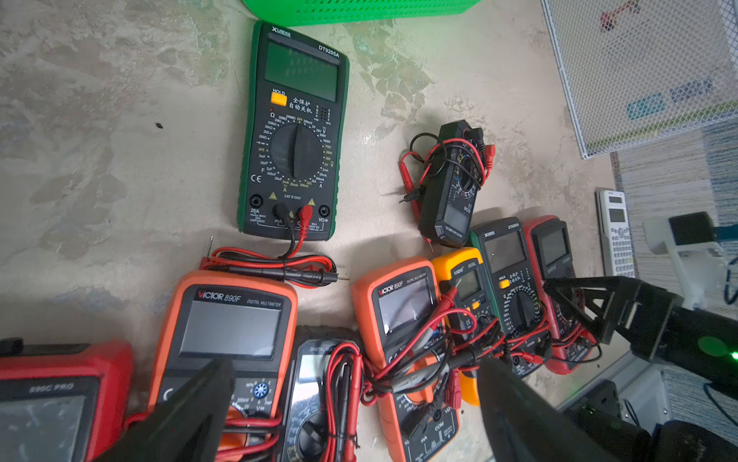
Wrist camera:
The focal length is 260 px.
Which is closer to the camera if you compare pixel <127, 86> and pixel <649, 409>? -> pixel <127, 86>
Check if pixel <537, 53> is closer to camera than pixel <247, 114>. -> no
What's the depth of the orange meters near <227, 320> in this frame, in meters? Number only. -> 0.166
